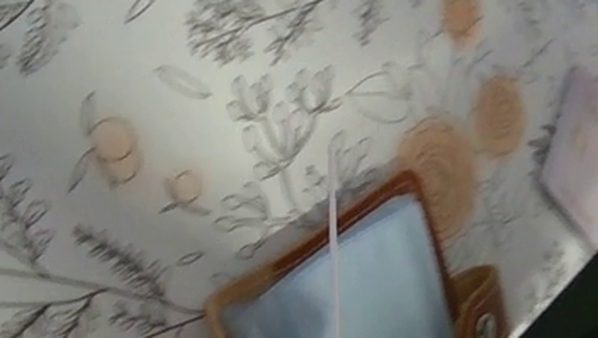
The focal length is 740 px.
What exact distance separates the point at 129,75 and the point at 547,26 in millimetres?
171

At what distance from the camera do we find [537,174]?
0.263 meters

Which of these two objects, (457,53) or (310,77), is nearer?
(310,77)

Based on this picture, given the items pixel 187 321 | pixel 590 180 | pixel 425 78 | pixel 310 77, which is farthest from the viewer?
pixel 590 180

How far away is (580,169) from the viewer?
0.276 m

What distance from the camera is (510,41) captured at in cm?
25.2

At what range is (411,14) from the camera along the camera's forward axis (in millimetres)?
218

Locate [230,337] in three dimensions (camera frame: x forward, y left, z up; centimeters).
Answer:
(16.8, 1.6, -3.9)

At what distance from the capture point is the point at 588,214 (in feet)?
0.922

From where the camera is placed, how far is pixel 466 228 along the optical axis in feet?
0.768

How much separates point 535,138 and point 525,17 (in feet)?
0.140

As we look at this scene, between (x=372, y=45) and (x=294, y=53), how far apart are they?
29mm

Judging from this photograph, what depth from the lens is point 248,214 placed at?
6.97 inches

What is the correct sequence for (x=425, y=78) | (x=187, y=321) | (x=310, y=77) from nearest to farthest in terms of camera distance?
(x=187, y=321)
(x=310, y=77)
(x=425, y=78)

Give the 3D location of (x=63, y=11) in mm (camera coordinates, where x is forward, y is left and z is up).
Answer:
(148, 46, 31)

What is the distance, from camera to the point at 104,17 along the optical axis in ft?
0.504

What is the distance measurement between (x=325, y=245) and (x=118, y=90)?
6.6 centimetres

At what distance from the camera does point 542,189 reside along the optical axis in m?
0.265

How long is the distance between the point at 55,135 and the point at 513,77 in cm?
16.4

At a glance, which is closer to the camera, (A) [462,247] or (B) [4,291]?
(B) [4,291]

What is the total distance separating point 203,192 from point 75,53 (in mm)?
41

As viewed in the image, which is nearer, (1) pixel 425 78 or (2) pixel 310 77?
(2) pixel 310 77

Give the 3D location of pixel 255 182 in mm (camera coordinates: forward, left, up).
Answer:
(178, 10, -3)
